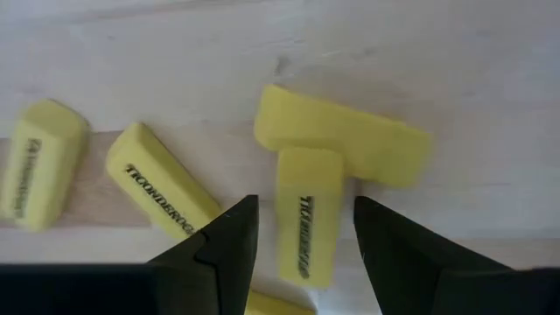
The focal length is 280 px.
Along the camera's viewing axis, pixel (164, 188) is 4.4 inches out.
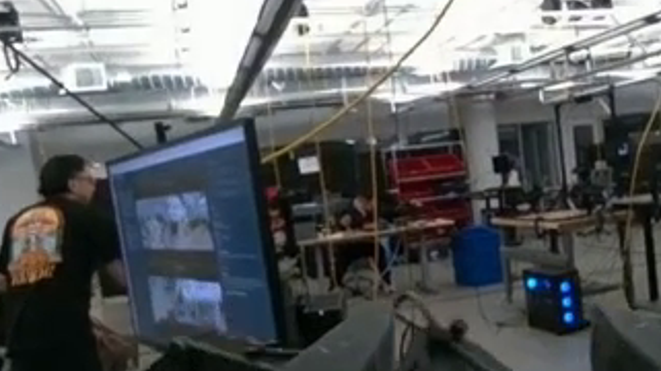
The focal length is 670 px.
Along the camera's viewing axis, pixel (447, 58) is 229.5 inches out.
